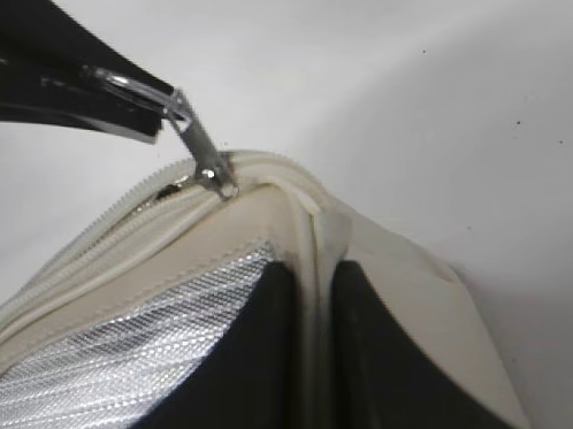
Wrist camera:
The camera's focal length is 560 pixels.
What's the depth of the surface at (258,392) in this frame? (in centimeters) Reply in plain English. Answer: Along the camera's viewing axis, the surface at (258,392) is 7.5 cm out.
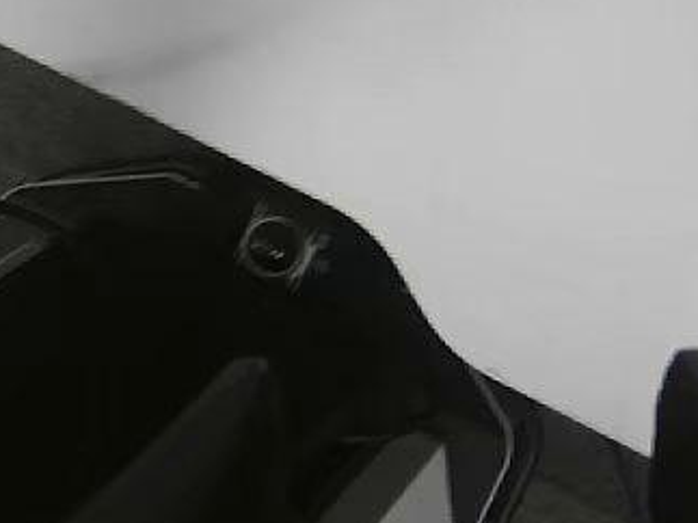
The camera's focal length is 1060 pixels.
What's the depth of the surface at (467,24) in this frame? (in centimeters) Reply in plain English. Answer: Along the camera's viewing axis, the surface at (467,24) is 32.2 cm out.
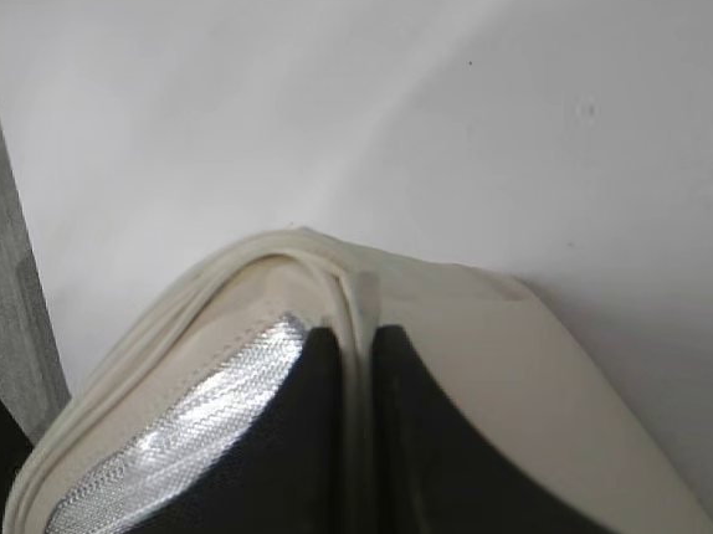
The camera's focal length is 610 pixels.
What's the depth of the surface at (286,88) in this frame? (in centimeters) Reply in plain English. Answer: Along the camera's viewing axis, the surface at (286,88) is 33.1 cm out.
